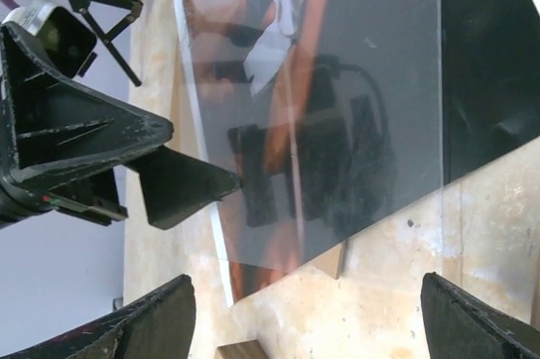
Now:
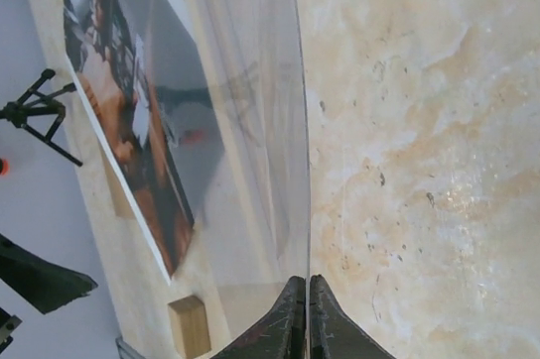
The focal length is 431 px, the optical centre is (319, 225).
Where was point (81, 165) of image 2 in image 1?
[139, 84]
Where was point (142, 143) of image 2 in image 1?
[256, 90]
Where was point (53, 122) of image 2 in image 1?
[121, 19]
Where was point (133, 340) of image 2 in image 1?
hidden
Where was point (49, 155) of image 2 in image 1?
[103, 58]
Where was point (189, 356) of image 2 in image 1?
out of view
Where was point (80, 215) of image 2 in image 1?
hidden
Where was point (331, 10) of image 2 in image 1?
out of view
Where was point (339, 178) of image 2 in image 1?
out of view
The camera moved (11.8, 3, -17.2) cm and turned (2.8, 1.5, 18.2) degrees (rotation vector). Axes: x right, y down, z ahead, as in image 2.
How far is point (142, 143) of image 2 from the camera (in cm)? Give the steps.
Match in image 1: (256, 90)
Lens distortion: small
Corrected for the turn = (256, 90) rotated by (-2.8, -1.5, -18.2) degrees = (210, 140)
Parallax in x = 210 - 142 = 68 px
Pixels from centre = 210 - 319 = -109 px
Depth = (focal length * move right - pixels from centre * move ahead) / parallax = (431 * 11.8 - (-109) * (-17.2)) / 68 = (5085.8 - 1874.8) / 68 = 3211 / 68 = 47.2 cm
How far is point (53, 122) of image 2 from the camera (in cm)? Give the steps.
Match in image 1: (121, 19)
Lens distortion: small
Corrected for the turn = (121, 19) rotated by (-2.8, -1.5, -18.2) degrees = (60, 114)
Parallax in y = 114 - 122 = -8 px, too small to triangulate
Depth: about 69.9 cm
